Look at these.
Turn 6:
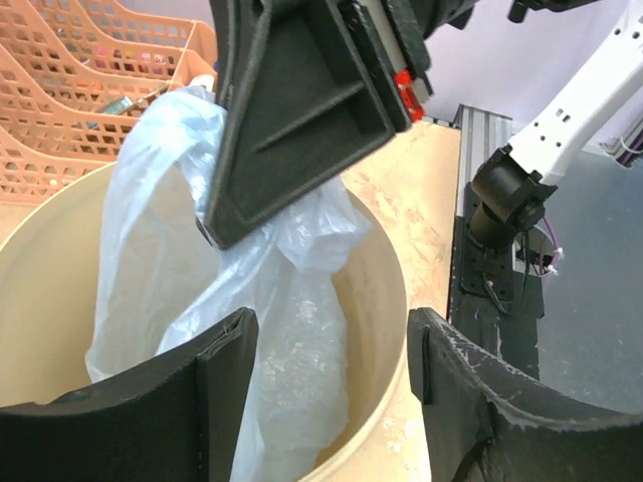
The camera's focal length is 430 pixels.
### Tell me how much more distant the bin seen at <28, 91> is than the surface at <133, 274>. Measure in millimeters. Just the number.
365

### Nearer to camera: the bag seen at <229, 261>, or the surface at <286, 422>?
bag seen at <229, 261>

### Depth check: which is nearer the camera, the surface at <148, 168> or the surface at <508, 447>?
surface at <508, 447>

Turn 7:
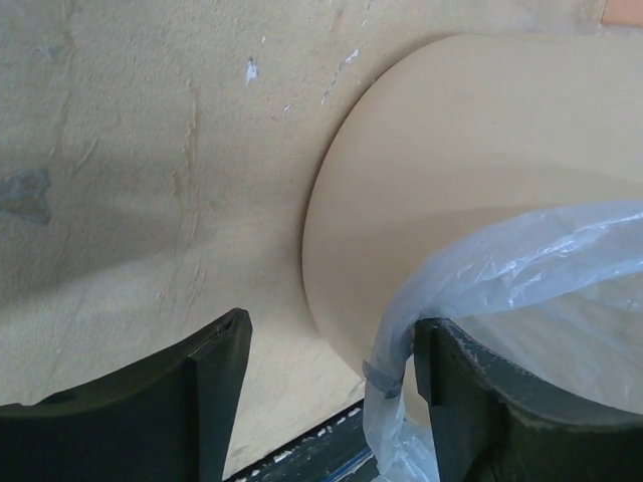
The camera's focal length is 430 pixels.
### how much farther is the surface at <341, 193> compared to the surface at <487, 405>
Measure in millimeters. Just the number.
115

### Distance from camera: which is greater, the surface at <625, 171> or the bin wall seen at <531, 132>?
bin wall seen at <531, 132>

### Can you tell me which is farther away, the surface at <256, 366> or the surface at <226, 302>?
surface at <256, 366>

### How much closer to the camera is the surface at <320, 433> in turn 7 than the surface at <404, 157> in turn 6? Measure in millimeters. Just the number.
375

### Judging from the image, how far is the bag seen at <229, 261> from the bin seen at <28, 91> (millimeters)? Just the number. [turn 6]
519

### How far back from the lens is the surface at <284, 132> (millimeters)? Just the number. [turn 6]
158

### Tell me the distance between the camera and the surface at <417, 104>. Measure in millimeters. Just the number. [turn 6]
165

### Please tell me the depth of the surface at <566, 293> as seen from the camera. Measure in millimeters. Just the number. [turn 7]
131

